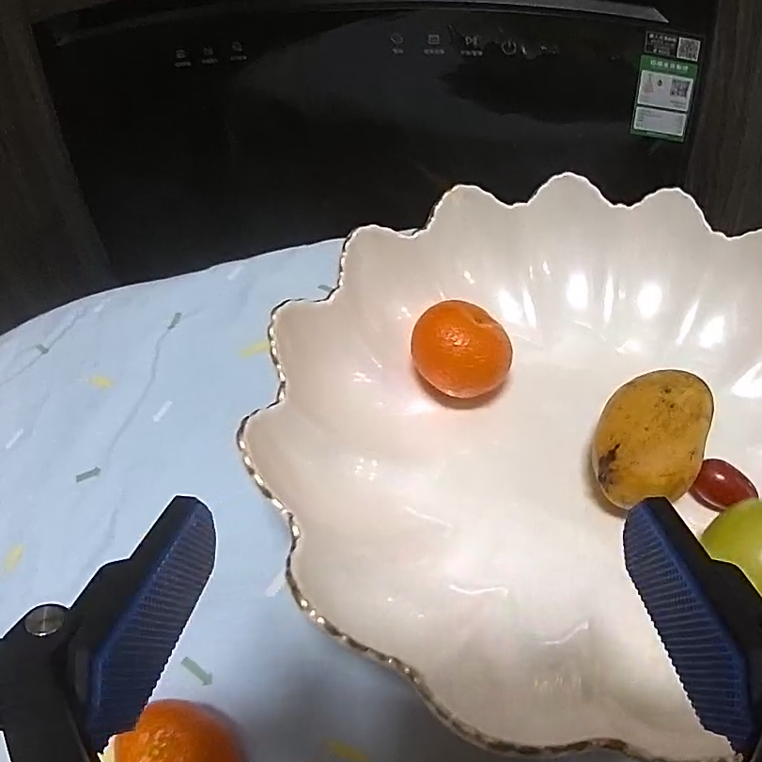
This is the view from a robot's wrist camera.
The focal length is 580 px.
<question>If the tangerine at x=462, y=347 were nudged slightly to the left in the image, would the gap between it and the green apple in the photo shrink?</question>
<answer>no</answer>
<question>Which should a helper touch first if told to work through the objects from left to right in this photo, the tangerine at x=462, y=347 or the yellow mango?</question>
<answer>the tangerine</answer>
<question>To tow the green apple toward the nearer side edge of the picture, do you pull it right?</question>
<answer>yes</answer>
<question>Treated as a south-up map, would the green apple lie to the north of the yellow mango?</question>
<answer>yes</answer>
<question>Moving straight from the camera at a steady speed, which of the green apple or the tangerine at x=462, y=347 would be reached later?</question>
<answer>the tangerine</answer>
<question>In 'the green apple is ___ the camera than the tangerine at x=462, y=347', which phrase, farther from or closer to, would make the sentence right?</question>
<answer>closer to</answer>
